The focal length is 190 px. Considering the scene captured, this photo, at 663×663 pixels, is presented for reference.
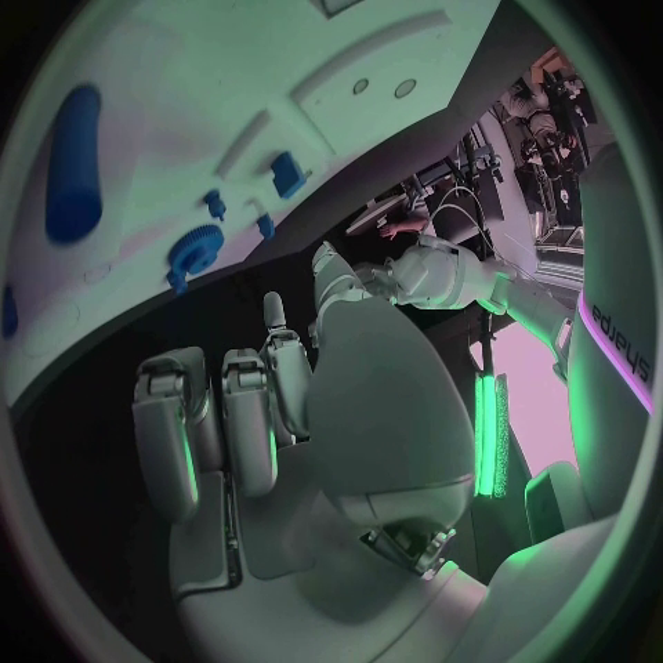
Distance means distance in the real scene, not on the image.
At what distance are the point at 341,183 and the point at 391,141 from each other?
9.9 cm

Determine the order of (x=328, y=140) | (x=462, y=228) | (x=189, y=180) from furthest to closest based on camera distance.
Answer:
1. (x=462, y=228)
2. (x=328, y=140)
3. (x=189, y=180)

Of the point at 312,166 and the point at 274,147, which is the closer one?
the point at 274,147

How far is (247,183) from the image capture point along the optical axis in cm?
12.6

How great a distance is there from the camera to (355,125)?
126 millimetres

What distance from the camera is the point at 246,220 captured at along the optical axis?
198mm

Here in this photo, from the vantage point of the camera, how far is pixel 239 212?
17.1cm

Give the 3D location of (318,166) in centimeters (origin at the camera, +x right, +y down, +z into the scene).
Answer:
(-0.9, -14.4, 17.1)

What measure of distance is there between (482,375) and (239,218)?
2.685 ft

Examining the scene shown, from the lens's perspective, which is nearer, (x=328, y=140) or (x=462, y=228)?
(x=328, y=140)

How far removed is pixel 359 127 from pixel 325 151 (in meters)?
0.039

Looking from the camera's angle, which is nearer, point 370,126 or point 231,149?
point 231,149

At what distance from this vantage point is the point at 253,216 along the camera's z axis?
20.1 centimetres

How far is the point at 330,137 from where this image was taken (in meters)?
0.129

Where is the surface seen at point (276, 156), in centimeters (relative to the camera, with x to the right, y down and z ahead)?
(-3.9, -11.0, 11.8)

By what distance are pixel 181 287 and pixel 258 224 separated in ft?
0.380

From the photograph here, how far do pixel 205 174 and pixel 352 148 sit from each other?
0.156 meters

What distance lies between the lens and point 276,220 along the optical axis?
26.1 centimetres

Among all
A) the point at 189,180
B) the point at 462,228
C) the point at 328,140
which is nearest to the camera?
the point at 189,180

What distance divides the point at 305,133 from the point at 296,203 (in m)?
0.139

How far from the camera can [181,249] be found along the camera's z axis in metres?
0.133

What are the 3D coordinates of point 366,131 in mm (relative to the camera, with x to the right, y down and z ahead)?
(41, -164, 146)

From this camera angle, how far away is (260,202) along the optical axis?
7.17 inches
